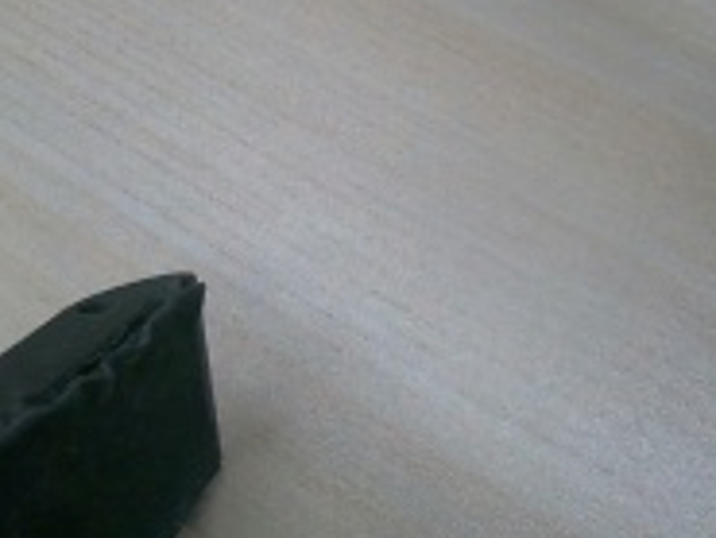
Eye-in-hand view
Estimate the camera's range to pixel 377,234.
About 11.3 cm.
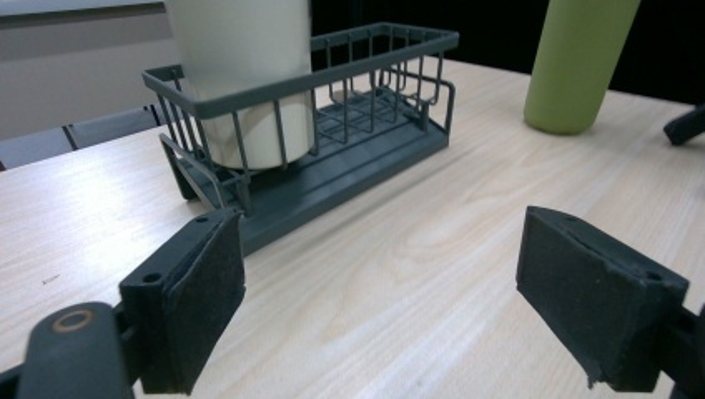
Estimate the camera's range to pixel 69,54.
About 122.7 cm.
